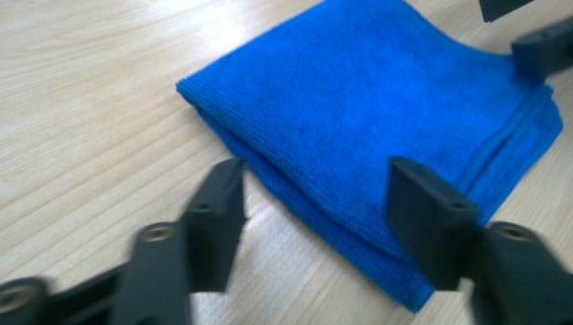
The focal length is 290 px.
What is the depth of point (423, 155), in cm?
13.5
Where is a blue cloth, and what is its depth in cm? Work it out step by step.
Location: (350, 90)
Edges: (270, 31), (495, 211)
Span in the image = √((495 - 270)² + (211 - 31)²) = 288 px
True span ≈ 14.8 cm
Depth = focal length × true span / span in the image = 290 × 14.8 / 288 = 14.9 cm
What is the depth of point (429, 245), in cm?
7.4
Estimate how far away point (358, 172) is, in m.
0.130
